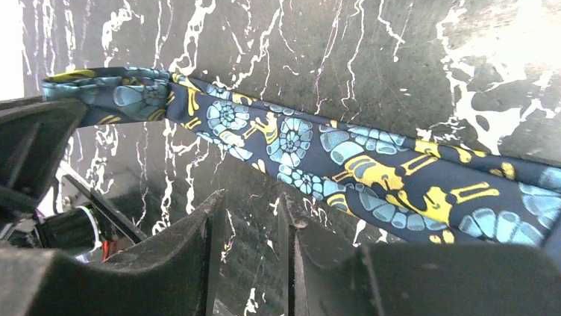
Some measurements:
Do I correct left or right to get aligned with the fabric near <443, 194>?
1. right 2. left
1
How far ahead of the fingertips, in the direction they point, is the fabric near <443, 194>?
1.0 centimetres
